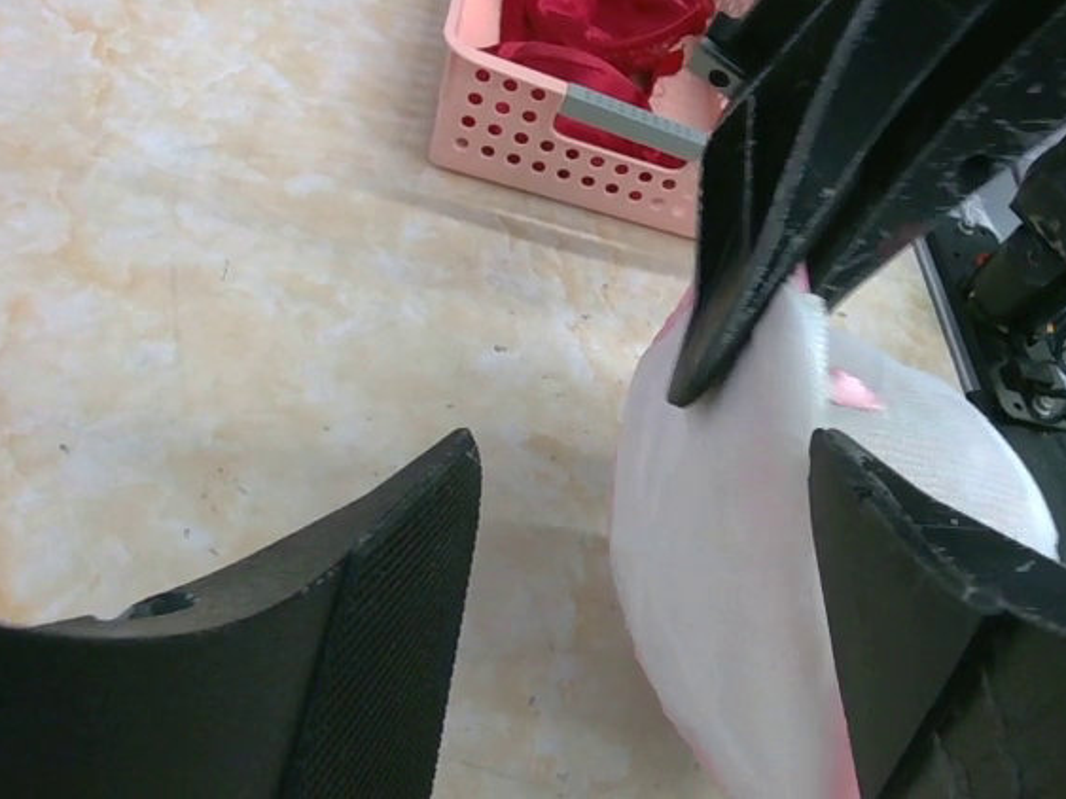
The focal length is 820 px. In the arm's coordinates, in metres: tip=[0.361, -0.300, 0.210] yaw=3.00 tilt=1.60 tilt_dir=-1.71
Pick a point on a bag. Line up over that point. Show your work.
Bag: at (712, 553)
Spot straight below the gripper: (465, 751)
Offset right in the picture ~ 0.026 m
Offset up in the picture ~ 0.000 m
Picture right, in the arm's axes = (cos(yaw), sin(yaw)) = (cos(3.00), sin(3.00)) = (-0.990, 0.141)
Picture up, in the arm's axes = (-sin(yaw), cos(yaw)) = (-0.141, -0.990)
Move = offset right * picture right + offset up * picture up = 0.026 * (-0.990, 0.141) + 0.000 * (-0.141, -0.990) = (-0.026, 0.004) m
Target = tip + move = (0.361, -0.300) + (-0.026, 0.004) = (0.335, -0.296) m
Length of the move = sqrt((-0.026)**2 + 0.004**2) = 0.026 m
Lined up before the move (within 0.02 m)? 0.026 >= 0.02, so no
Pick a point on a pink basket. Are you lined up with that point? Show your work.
Pink basket: at (500, 144)
Spot straight below the gripper: (465, 751)
Offset right in the picture ~ -0.030 m (as if seen from straight overhead; perspective puts the point's pixel right of the landing spot)
Offset up in the picture ~ 0.300 m
Picture right, in the arm's axes = (cos(yaw), sin(yaw)) = (cos(3.00), sin(3.00)) = (-0.990, 0.141)
Picture up, in the arm's axes = (-sin(yaw), cos(yaw)) = (-0.141, -0.990)
Move = offset right * picture right + offset up * picture up = -0.030 * (-0.990, 0.141) + 0.300 * (-0.141, -0.990) = (-0.013, -0.301) m
Target = tip + move = (0.361, -0.300) + (-0.013, -0.301) = (0.348, -0.601) m
Length of the move = sqrt((-0.013)**2 + (-0.301)**2) = 0.301 m
Lined up (within 0.02 m)? 0.301 >= 0.02, so no
